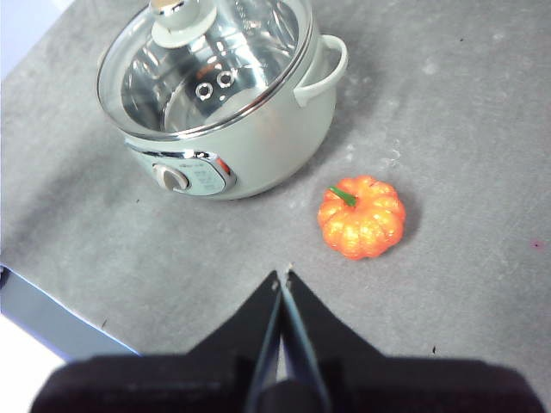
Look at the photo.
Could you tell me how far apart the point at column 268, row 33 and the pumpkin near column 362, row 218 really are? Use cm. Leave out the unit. 26.3
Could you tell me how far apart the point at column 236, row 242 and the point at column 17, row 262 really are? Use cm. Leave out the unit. 31.5
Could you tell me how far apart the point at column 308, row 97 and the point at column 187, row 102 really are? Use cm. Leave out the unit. 21.4
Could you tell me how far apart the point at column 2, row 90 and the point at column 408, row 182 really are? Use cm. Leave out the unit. 78.0
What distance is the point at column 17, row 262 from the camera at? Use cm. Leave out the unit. 52.3
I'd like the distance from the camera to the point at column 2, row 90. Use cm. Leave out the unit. 75.0
